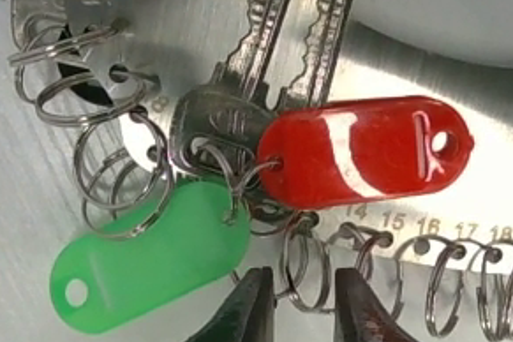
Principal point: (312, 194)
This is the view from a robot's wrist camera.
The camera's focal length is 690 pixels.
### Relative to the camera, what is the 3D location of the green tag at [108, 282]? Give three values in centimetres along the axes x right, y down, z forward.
(-4.5, 2.0, 15.2)

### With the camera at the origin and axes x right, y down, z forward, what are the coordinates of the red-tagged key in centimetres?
(1.4, -1.0, 15.3)

